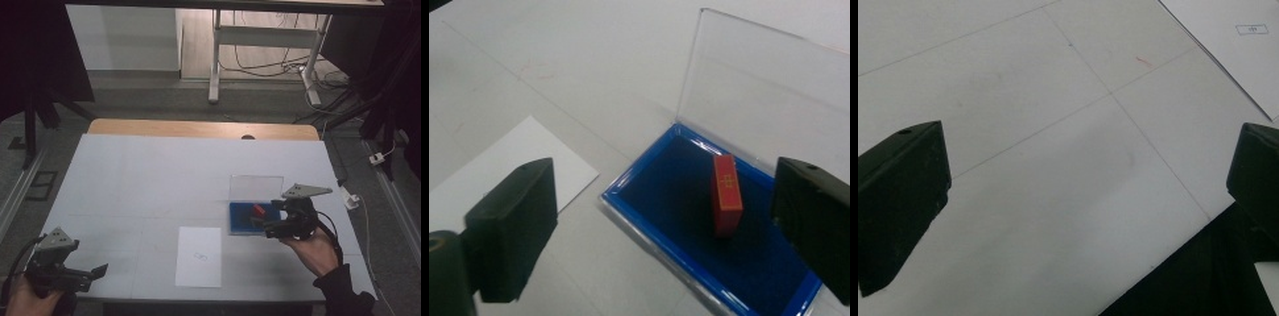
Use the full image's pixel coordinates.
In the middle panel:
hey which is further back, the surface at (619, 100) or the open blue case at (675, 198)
the surface at (619, 100)
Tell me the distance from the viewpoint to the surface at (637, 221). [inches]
7 in
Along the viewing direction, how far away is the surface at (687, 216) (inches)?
7 in
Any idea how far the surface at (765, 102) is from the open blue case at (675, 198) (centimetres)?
10 cm
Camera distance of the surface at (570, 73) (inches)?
12 in
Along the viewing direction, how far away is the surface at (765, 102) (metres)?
0.21 m
